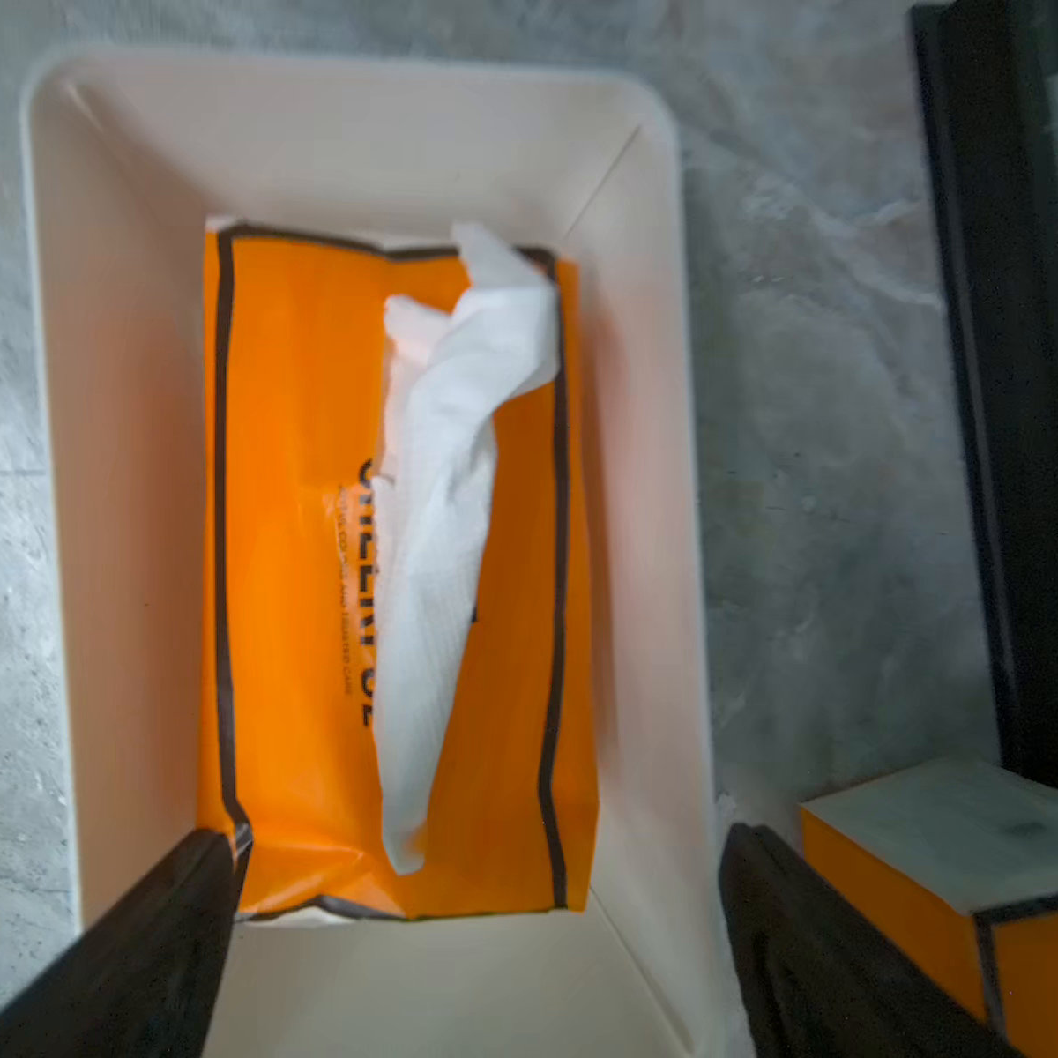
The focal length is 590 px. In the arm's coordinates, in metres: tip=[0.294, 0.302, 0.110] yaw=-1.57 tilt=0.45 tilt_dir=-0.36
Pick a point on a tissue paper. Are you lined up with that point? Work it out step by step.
Tissue paper: pixel (303, 548)
Where the gripper would land: (441, 746)
Offset right in the image ≈ -0.033 m
Offset up in the image ≈ 0.042 m
Image right, in the arm's axes = (cos(yaw), sin(yaw)) = (cos(-1.57), sin(-1.57)) = (0.001, -1.000)
Image up, in the arm's axes = (-sin(yaw), cos(yaw)) = (1.000, 0.001)
Move = offset right * image right + offset up * image up = -0.033 * (0.001, -1.000) + 0.042 * (1.000, 0.001) = (0.042, 0.033) m
New position = tip + move = (0.294, 0.302) + (0.042, 0.033) = (0.336, 0.335) m
Distance to move = sqrt(0.042^2 + 0.033^2) = 0.053 m
Lined up (within 0.02 m)? 0.053 >= 0.02, so no
